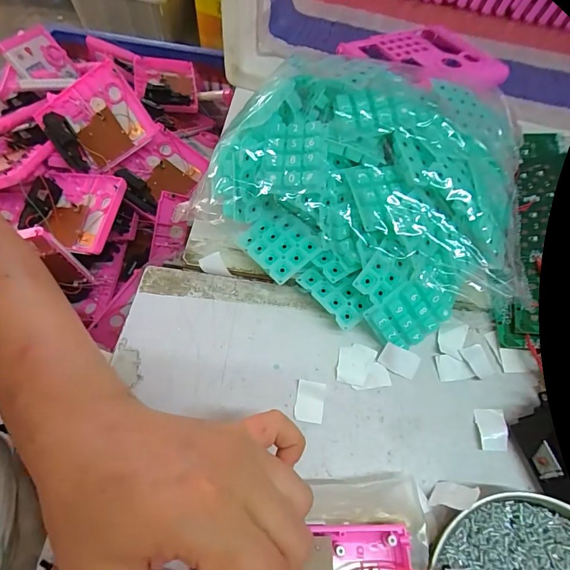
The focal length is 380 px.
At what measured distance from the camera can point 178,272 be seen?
0.328 m

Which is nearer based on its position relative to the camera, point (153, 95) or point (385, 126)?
point (385, 126)

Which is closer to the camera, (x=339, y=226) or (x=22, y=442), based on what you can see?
(x=22, y=442)

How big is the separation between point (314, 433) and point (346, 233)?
15.2 cm

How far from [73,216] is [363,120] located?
513 millimetres

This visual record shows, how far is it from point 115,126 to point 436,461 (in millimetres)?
666

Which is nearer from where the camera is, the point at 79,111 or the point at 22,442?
the point at 22,442

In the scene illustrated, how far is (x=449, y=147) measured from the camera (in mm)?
286

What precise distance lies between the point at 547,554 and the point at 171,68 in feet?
3.420

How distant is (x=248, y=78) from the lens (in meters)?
0.446

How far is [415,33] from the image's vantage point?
486mm

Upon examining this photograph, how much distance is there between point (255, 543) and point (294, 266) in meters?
0.189

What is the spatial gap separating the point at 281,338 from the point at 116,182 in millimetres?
452

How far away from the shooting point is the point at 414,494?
23.2 centimetres

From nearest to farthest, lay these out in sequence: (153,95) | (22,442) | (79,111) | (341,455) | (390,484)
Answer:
1. (22,442)
2. (390,484)
3. (341,455)
4. (79,111)
5. (153,95)

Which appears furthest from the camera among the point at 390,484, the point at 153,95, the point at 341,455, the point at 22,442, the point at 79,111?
the point at 153,95

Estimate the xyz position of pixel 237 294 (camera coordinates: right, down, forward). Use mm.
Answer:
(-41, 8, 320)

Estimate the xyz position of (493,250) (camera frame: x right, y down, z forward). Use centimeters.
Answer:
(16.8, -2.8, 30.4)

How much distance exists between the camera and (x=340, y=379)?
0.941ft

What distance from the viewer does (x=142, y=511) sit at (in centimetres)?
14.4

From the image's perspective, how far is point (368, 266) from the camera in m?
0.285

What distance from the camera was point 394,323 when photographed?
0.938 feet

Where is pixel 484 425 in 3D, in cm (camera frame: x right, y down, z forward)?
(14.6, 10.2, 27.6)
